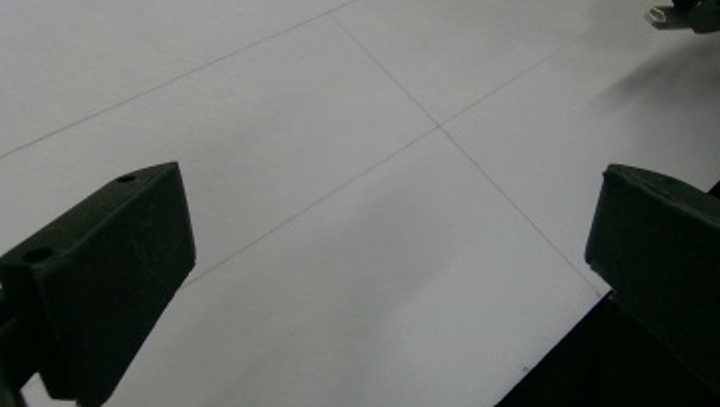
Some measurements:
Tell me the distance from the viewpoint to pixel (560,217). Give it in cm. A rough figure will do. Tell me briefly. Maybe 20 centimeters.
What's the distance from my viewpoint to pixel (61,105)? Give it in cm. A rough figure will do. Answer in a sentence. Pixel (61,105) sits about 20 centimeters away.
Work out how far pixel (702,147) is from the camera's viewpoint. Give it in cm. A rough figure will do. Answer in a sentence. I'd say 24 centimeters.
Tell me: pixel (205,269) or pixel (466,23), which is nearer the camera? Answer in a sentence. Pixel (205,269) is closer.
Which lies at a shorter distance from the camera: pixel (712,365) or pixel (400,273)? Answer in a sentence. Pixel (712,365) is the nearer one.
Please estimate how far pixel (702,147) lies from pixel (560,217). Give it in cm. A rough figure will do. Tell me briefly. approx 10 centimeters
